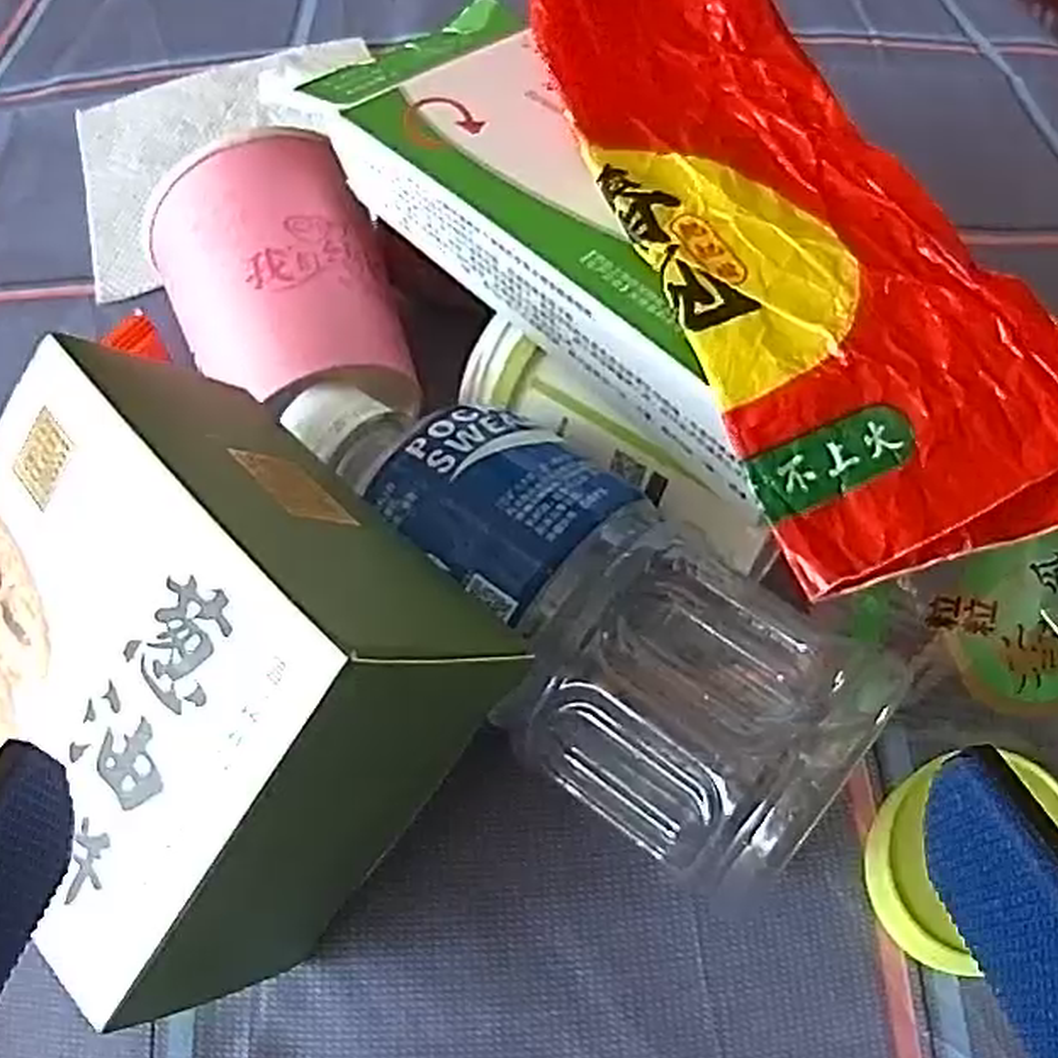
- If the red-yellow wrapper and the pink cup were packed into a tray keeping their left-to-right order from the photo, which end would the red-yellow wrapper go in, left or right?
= right
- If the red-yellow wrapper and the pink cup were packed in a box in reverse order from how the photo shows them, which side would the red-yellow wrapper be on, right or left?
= left
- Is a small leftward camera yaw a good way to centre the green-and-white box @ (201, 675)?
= yes
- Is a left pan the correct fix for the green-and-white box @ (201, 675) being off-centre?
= yes
